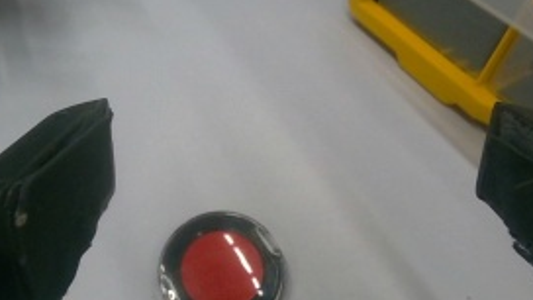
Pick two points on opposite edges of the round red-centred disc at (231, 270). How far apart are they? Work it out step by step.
Physical size ≈ 4.0 cm
Opposite edges: (181, 270), (263, 270)
Apparent size = 263 - 181 = 82 px
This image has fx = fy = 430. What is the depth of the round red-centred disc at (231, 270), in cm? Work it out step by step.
Distance from the camera = focal length × physical size / apparent size = 430 × 4.0 / 82 = 21.0 cm
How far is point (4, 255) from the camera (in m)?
0.062
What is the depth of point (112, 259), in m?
0.214
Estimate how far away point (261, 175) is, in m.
0.259
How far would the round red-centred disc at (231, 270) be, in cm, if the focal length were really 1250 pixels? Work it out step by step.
Distance from the camera = focal length × physical size / apparent size = 1250 × 4.0 / 82 = 61.0 cm
